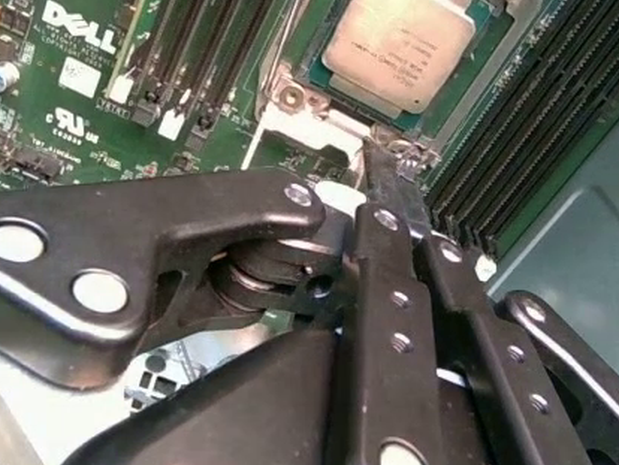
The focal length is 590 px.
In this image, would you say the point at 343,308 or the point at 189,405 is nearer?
the point at 189,405

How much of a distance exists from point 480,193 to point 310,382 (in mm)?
179

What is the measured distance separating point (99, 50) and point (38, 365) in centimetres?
17.2

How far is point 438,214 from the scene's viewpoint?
23.9cm

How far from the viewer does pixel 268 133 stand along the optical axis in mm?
228

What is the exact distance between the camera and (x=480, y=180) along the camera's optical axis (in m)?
0.232

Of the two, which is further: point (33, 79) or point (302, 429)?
point (33, 79)

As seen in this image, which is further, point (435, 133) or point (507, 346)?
point (435, 133)

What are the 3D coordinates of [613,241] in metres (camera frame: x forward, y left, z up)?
(0.200, -0.105, -0.003)

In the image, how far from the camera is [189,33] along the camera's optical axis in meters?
0.204

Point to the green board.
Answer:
(81, 88)

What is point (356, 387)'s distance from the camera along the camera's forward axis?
0.070 meters

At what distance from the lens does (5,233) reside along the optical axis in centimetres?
7.0

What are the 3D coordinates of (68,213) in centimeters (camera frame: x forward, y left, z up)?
(7.8, 3.1, 0.3)

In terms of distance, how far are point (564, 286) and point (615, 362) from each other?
0.138ft

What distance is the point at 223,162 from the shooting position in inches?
9.26

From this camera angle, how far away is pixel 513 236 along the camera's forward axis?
0.816ft

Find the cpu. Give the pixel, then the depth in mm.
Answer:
(399,39), 198 mm
